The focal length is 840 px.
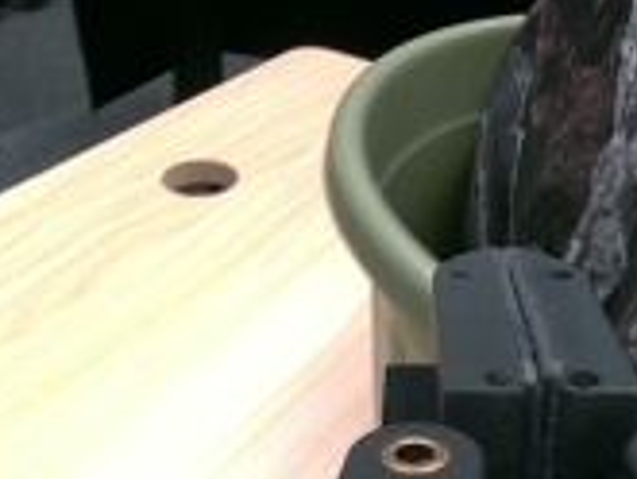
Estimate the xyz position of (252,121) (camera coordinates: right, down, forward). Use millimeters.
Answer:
(-48, -89, 654)

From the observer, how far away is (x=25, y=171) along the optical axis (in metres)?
1.879

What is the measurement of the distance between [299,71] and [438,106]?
47.9 cm

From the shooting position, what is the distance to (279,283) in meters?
0.486

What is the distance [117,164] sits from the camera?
59.2cm

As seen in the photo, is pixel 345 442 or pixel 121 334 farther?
pixel 121 334

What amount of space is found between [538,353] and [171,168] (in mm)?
525

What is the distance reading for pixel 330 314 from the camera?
1.516 ft

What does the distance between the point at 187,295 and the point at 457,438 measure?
41.3 cm

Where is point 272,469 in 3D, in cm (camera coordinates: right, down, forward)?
(-1.9, 10.1, 37.1)

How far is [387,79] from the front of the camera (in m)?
0.236

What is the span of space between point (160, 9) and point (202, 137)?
1.170m

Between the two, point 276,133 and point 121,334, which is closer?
point 121,334

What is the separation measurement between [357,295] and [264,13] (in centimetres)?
137.2

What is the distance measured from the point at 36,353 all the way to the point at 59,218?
0.409ft

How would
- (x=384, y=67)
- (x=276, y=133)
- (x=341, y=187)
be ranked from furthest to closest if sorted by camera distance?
(x=276, y=133) > (x=384, y=67) > (x=341, y=187)

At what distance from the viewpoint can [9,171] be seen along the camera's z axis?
1885 mm

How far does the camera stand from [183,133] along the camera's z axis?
0.634 metres

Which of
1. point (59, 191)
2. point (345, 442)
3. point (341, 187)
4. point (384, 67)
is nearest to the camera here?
point (341, 187)

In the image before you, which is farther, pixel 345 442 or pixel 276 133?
pixel 276 133

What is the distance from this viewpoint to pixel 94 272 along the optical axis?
0.492 m

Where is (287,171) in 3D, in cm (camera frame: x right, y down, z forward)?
(-1.9, -4.7, 59.2)

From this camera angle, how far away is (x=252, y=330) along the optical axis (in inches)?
17.75
